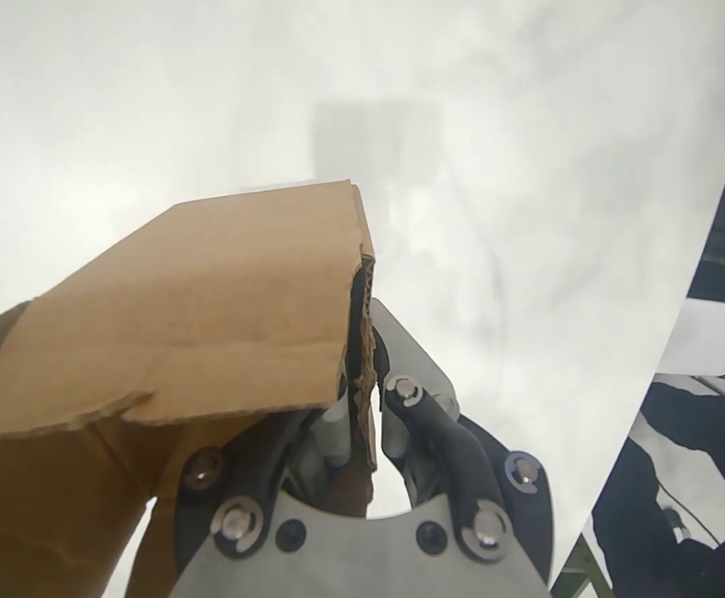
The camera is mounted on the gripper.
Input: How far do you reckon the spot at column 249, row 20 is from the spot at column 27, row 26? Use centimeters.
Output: 12.7
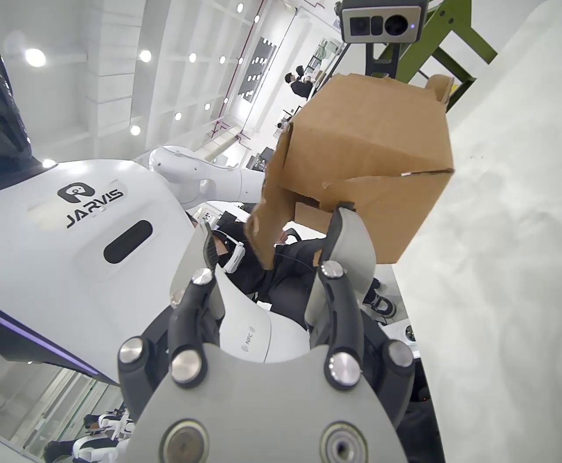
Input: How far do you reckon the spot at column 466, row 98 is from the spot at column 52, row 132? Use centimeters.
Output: 485.4
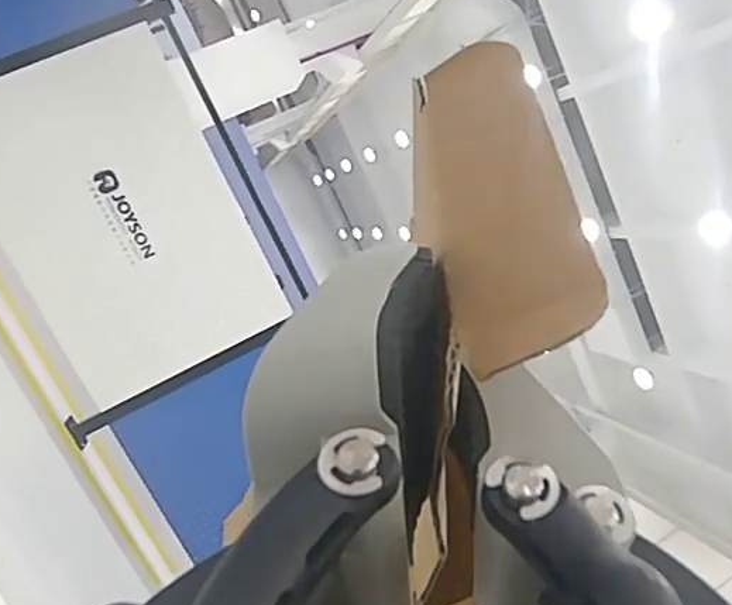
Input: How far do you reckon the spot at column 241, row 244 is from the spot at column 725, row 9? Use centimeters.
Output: 338.9
